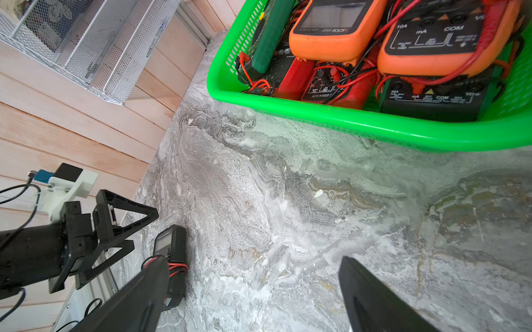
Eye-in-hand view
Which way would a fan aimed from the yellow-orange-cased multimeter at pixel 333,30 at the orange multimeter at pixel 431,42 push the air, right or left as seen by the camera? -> right
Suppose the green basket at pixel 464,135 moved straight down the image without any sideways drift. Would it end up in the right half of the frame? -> yes
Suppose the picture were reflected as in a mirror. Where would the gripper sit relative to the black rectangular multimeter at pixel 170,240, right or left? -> left
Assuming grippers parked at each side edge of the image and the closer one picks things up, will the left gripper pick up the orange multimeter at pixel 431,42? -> no
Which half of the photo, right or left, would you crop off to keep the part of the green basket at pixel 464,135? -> left
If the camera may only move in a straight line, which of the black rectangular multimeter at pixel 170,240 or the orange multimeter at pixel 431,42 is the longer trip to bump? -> the black rectangular multimeter
